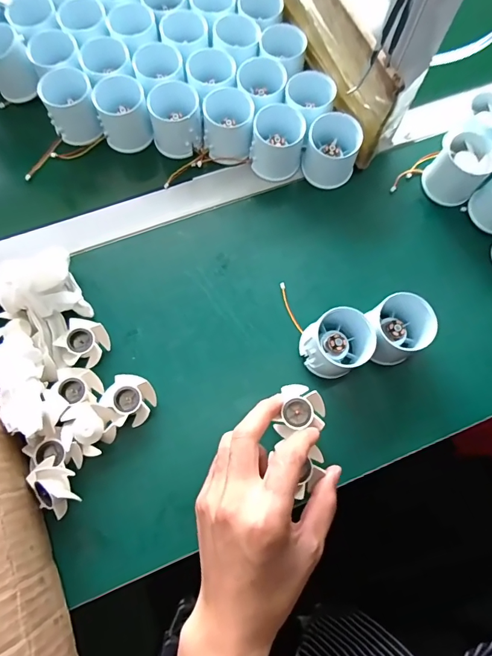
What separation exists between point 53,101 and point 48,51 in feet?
0.210

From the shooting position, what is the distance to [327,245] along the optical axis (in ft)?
1.393

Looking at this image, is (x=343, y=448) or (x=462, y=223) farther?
(x=462, y=223)

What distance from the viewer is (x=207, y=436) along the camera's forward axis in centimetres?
36.2

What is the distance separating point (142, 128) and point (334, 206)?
0.224m

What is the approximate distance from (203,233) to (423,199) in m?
0.244

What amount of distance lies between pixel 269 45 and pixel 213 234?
0.232 meters

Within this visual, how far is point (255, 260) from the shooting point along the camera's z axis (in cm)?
41.0

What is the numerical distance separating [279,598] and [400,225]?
367 mm

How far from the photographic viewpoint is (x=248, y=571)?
0.257 metres

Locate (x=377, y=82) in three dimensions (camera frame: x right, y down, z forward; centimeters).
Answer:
(12.0, -22.4, 36.9)

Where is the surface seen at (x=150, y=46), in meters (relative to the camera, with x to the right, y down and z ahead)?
(-0.105, -0.309, 0.445)

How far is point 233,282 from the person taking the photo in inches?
15.81

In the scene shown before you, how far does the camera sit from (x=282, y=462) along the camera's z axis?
0.274 m

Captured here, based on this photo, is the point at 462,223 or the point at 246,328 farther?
the point at 462,223

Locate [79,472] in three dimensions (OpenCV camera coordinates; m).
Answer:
(-0.138, 0.119, 0.334)

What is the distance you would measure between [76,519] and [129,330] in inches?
6.49

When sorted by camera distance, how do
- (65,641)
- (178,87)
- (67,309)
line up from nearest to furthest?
1. (65,641)
2. (67,309)
3. (178,87)

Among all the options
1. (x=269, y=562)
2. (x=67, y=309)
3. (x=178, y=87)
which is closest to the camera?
(x=269, y=562)

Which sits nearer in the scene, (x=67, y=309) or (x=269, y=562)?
(x=269, y=562)

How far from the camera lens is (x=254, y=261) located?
410 millimetres

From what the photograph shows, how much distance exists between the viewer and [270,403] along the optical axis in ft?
1.036

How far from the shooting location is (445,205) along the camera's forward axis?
0.441 metres
